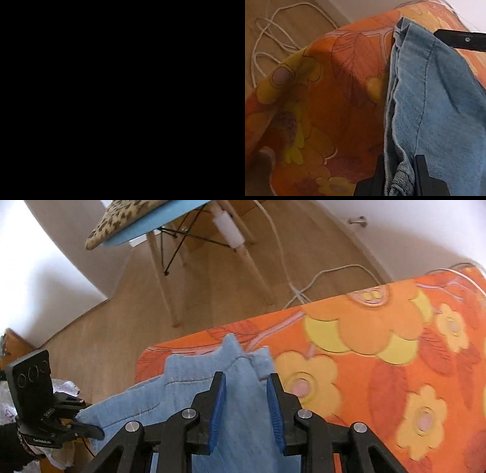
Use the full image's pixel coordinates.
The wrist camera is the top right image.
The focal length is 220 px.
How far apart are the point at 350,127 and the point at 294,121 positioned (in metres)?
0.089

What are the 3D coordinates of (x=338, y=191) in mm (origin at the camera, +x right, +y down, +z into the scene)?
(-36, 114, 254)

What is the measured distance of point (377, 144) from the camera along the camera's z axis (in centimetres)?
17.9

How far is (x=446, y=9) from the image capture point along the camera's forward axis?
609 mm

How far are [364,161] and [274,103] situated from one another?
0.101 metres

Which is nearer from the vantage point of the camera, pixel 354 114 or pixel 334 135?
pixel 354 114

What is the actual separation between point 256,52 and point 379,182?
1.801 feet

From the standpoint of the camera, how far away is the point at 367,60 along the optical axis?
17.4cm

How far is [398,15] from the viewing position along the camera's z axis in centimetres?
29.3

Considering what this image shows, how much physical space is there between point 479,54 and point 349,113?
46.4cm

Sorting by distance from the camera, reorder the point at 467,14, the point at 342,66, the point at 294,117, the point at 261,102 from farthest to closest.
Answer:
the point at 467,14
the point at 294,117
the point at 261,102
the point at 342,66

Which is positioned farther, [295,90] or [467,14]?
[467,14]

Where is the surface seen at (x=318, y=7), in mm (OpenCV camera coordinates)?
(-201, -362, 830)

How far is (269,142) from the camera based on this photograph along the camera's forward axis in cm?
32.6

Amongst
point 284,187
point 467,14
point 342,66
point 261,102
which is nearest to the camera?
point 342,66

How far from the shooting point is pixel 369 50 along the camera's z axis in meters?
0.184

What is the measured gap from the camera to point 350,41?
0.579 feet

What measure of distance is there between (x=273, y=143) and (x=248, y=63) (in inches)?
11.02

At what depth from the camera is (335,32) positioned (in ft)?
0.570

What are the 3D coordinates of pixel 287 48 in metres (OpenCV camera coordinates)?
(-0.233, -0.146, 0.611)

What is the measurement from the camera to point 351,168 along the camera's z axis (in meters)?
0.217

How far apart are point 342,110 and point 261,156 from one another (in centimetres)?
31.4
